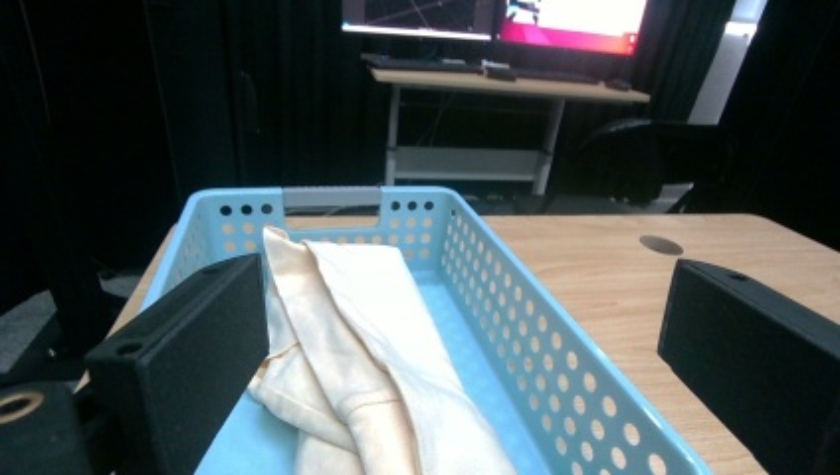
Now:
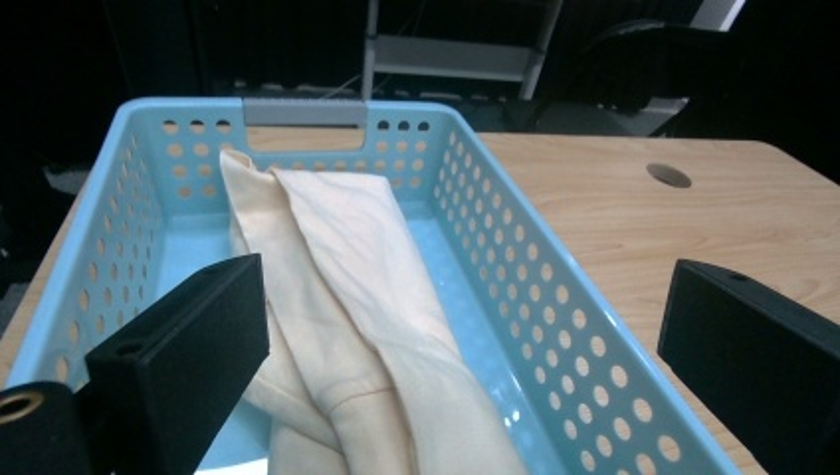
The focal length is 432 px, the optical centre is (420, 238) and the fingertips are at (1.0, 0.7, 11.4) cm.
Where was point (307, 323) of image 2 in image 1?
[330, 354]
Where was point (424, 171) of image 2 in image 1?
[432, 243]
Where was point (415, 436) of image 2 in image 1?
[417, 435]
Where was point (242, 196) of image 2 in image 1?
[279, 262]
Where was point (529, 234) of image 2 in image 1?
[526, 293]
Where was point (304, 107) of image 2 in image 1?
[330, 193]
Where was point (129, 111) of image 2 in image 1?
[197, 199]
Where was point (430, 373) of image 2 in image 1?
[434, 393]
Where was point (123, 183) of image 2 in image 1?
[186, 258]
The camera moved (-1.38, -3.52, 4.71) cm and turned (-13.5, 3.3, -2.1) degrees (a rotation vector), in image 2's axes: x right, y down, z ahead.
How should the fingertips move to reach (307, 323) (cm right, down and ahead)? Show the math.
In image 1: (330, 354)
Lens distortion: small
With the camera's turn undone = (330, 354) rotated by (13.5, -3.3, 2.1) degrees = (305, 247)
Disparity in y = 247 - 323 = -76 px
Pixels from centre = 247 - 238 = 9 px
Depth = (focal length * move down - pixels from centre * move ahead) / disparity = (432 * (-3.52) - 9 * 4.71) / (-76) = (-1520.64 - 42.39) / (-76) = -1563.03 / (-76) = 20.6 cm
Right of the camera = (x - centre x) * depth / focal length = (307 - 420) * 20.6 / 432 = -5.4 cm
Down from the camera = (y - centre y) * depth / focal length = (323 - 238) * 20.6 / 432 = 4.1 cm
From the fingertips = (right, down, depth) - fingertips = (-5.4, 4.1, 20.6) - (1.0, 0.7, 11.4) = (-6.4, 3.4, 9.2) cm
Between the fingers? no
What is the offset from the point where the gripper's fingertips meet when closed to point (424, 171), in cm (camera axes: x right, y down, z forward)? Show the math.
In image 1: (432, 243)
Lens distortion: small
With the camera's turn undone = (432, 243) rotated by (13.5, -3.3, 2.1) degrees = (409, 140)
Disparity in y = 140 - 171 = -31 px
Pixels from centre = 140 - 238 = -98 px
Depth = (focal length * move down - pixels from centre * move ahead) / disparity = (432 * (-3.52) - (-98) * 4.71) / (-31) = (-1520.64 - (-461.58)) / (-31) = -1059.06 / (-31) = 34.2 cm
Right of the camera = (x - centre x) * depth / focal length = (424 - 420) * 34.2 / 432 = 0.3 cm
Down from the camera = (y - centre y) * depth / focal length = (171 - 238) * 34.2 / 432 = -5.3 cm
From the fingertips = (right, down, depth) - fingertips = (0.3, -5.3, 34.2) - (1.0, 0.7, 11.4) = (-0.7, -6.0, 22.8) cm
Between the fingers? no
